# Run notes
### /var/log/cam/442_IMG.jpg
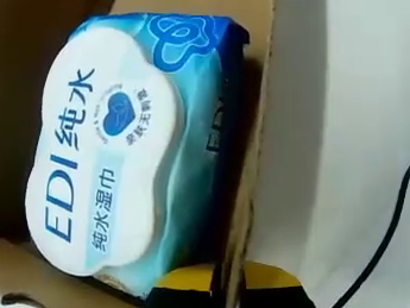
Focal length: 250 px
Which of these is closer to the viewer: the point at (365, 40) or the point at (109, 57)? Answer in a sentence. Looking at the point at (365, 40) and the point at (109, 57), the camera sits closer to the point at (109, 57).
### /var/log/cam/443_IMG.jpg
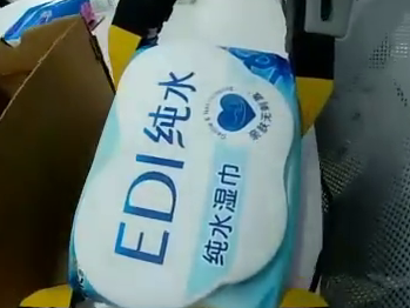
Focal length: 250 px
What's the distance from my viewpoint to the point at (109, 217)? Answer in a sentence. Measured from the camera, the point at (109, 217) is 7.7 cm away.
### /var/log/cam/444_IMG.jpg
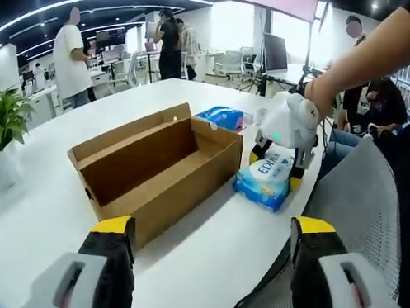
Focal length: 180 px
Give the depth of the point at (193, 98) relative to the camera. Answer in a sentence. The camera's distance to the point at (193, 98) comes out to 81.9 cm.
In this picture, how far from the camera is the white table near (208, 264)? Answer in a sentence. The white table near (208, 264) has a depth from the camera of 22.2 cm.
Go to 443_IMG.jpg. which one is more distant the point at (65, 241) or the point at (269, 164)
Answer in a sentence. As for the point at (65, 241) and the point at (269, 164), the farther away is the point at (65, 241).
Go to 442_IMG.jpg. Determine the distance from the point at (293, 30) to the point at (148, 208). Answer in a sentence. As the crow flies, the point at (293, 30) to the point at (148, 208) is 13.0 cm.
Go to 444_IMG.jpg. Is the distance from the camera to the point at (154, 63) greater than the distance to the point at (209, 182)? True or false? true
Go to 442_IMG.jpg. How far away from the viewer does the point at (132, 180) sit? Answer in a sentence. The distance between the lens and the point at (132, 180) is 8.5 cm.
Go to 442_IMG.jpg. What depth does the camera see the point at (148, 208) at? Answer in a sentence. The point at (148, 208) appears at a camera distance of 8.4 cm.
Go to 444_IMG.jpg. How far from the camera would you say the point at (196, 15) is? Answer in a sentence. The depth of the point at (196, 15) is 455.8 cm.
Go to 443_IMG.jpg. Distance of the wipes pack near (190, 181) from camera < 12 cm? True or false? true
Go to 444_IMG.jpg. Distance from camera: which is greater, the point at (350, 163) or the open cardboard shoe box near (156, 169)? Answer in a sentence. For the point at (350, 163) versus the open cardboard shoe box near (156, 169), the deeper object is the open cardboard shoe box near (156, 169).
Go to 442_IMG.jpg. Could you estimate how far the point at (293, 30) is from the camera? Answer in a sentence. Seen from the camera, the point at (293, 30) lies at a depth of 13.4 cm.
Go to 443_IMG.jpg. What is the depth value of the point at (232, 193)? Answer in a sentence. The camera's distance to the point at (232, 193) comes out to 8.1 cm.
